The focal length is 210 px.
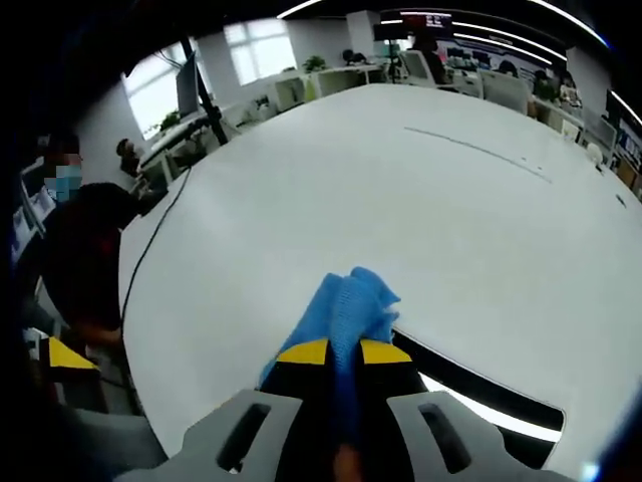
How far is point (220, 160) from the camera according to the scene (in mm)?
423

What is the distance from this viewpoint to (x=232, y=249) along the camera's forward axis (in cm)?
21.3

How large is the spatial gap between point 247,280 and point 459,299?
0.592ft

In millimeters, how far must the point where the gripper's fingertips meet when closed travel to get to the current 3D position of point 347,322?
27

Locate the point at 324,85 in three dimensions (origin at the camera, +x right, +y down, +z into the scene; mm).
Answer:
(-145, -2715, 2857)

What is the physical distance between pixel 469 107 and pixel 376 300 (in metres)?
0.711

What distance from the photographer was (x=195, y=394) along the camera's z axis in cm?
11.5

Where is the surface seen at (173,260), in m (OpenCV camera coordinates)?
(-0.214, 0.020, 0.225)

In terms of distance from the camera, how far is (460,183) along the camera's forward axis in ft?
0.723

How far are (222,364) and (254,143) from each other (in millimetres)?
469

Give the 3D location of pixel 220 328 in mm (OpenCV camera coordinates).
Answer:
(-97, 71, 154)

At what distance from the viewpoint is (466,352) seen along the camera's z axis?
0.358 ft

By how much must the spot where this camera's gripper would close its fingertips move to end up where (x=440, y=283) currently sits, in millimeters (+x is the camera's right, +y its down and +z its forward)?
(72, -26, 20)

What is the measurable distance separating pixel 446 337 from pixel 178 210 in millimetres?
433

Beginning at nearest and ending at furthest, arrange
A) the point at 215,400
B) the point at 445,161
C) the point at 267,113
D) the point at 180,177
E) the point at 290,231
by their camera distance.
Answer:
the point at 215,400
the point at 290,231
the point at 445,161
the point at 180,177
the point at 267,113

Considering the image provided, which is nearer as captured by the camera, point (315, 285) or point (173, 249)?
point (315, 285)

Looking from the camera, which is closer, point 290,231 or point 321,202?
point 290,231

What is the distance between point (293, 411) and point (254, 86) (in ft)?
16.645

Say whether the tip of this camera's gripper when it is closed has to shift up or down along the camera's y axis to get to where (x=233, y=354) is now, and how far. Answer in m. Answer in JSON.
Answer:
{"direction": "down", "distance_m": 0.030}

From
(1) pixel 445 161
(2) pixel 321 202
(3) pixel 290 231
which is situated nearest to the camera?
(3) pixel 290 231

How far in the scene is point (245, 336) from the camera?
0.147 meters

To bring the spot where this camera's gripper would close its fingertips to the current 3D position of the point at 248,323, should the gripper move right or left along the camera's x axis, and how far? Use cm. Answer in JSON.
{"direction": "left", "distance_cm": 8.0}

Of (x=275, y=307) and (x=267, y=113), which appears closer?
(x=275, y=307)

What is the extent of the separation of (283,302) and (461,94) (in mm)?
1013

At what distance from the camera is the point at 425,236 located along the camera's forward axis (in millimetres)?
179

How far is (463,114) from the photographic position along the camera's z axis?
15.98 inches

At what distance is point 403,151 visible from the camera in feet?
0.946
